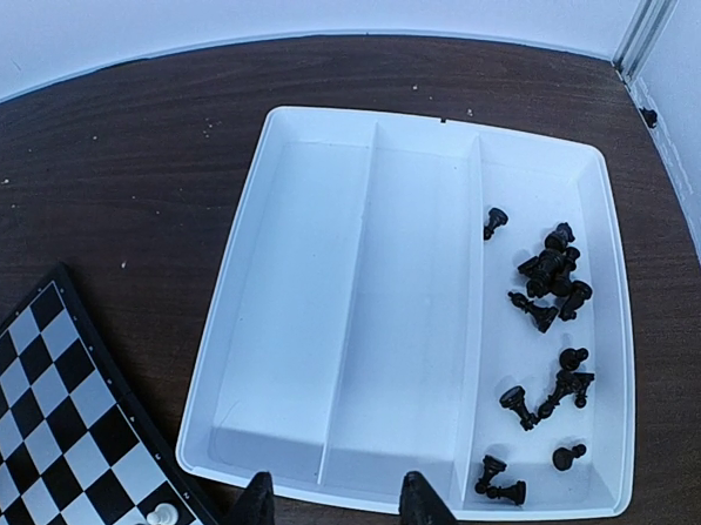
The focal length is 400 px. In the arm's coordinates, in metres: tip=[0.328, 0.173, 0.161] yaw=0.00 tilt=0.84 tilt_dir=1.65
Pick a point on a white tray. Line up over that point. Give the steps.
White tray: pixel (365, 343)
Going straight down, the gripper lands at: (359, 466)
Offset right in the image ≈ 0.007 m
Offset up in the image ≈ 0.080 m
Image right, in the arm's axes = (cos(yaw), sin(yaw)) = (cos(0.00), sin(0.00)) = (1.000, 0.000)
Image up, in the arm's axes = (-sin(yaw), cos(yaw)) = (0.000, 1.000)
Move = offset right × image right + offset up × image up = 0.007 × (1.000, 0.000) + 0.080 × (0.000, 1.000) = (0.007, 0.080) m
Target = tip + move = (0.328, 0.173) + (0.007, 0.080) = (0.335, 0.253) m
Distance to move = √(0.007² + 0.080²) = 0.080 m
Lined up already (within 0.02 m)? 0.080 ≥ 0.02, so no
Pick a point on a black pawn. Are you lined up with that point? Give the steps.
Black pawn: pixel (564, 457)
Going straight down, the gripper lands at: (359, 466)
Offset right in the image ≈ 0.132 m
Offset up in the image ≈ -0.008 m (measured parallel to the ground, though from here the point appears above the landing spot)
Image right, in the arm's axes = (cos(yaw), sin(yaw)) = (cos(0.00), sin(0.00)) = (1.000, 0.000)
Image up, in the arm's axes = (-sin(yaw), cos(yaw)) = (0.000, 1.000)
Move = offset right × image right + offset up × image up = 0.132 × (1.000, 0.000) + (-0.008) × (0.000, 1.000) = (0.132, -0.008) m
Target = tip + move = (0.328, 0.173) + (0.132, -0.008) = (0.460, 0.165) m
Distance to move = √(0.132² + (-0.008)²) = 0.132 m
Lined up (within 0.02 m)? 0.132 ≥ 0.02, so no
